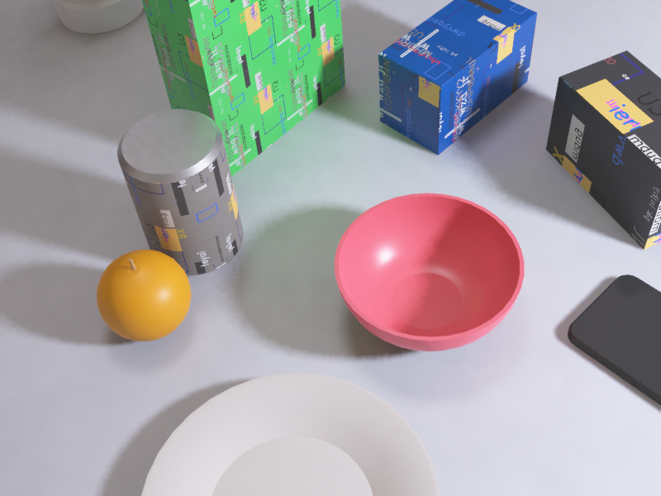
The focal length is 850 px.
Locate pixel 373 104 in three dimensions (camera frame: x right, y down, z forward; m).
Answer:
(0.039, -0.130, 0.767)

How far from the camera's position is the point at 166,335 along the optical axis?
0.602 meters

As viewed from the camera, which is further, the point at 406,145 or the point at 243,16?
the point at 406,145

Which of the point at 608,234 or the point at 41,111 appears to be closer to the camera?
the point at 608,234

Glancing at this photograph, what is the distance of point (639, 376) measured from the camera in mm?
562

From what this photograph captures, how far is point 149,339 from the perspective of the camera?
1.947ft

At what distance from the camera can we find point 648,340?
22.83 inches

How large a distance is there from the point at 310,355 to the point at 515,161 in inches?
9.84

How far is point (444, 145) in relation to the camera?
0.718m

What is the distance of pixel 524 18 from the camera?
0.710 meters

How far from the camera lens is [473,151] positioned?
72.0 cm

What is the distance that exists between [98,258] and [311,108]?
23.1 centimetres

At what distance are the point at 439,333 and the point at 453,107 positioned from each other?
0.201 metres

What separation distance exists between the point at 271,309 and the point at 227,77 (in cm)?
18.2

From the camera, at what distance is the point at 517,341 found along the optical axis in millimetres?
595

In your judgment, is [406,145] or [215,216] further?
[406,145]

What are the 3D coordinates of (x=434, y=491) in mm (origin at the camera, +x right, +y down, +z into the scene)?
(63, 147, 511)
